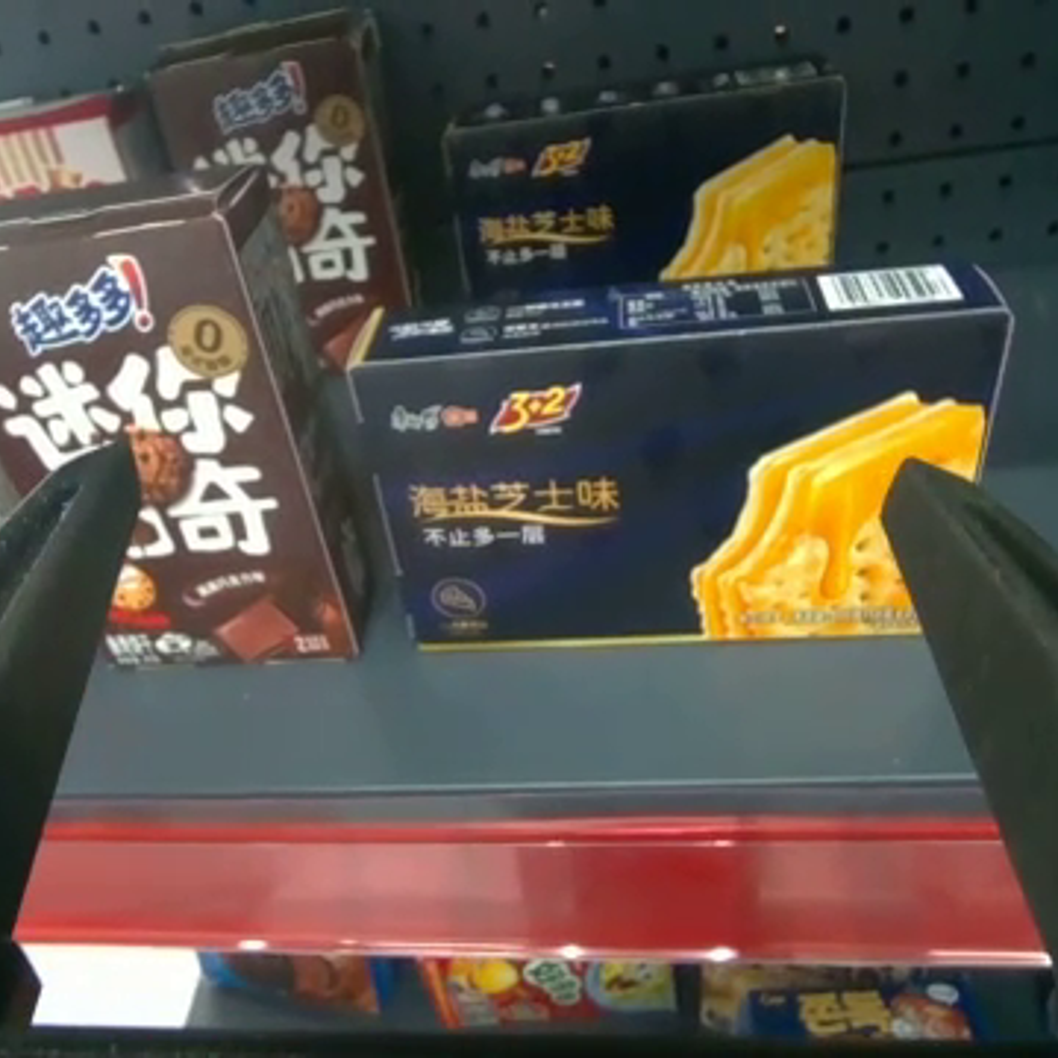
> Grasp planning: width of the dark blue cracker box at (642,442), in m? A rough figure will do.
Close to 0.10 metres.
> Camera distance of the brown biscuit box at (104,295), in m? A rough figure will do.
About 0.24 metres from the camera.
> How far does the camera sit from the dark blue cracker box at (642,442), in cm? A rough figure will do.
Approximately 25 centimetres.
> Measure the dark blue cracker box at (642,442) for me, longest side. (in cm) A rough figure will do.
Looks like 16 centimetres.
